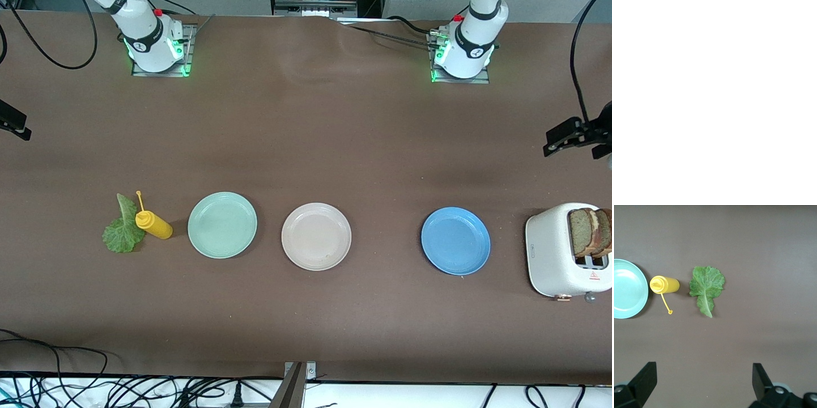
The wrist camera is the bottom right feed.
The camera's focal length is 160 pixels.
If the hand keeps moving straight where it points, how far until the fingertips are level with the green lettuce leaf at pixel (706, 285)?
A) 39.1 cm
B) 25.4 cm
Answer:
A) 39.1 cm
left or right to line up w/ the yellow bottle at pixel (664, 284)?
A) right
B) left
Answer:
B) left
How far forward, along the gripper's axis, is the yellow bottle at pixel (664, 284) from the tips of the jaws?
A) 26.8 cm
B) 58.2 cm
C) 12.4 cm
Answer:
A) 26.8 cm
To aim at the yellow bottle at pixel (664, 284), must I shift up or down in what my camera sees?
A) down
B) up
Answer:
B) up
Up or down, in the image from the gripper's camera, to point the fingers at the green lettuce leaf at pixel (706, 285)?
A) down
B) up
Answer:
B) up
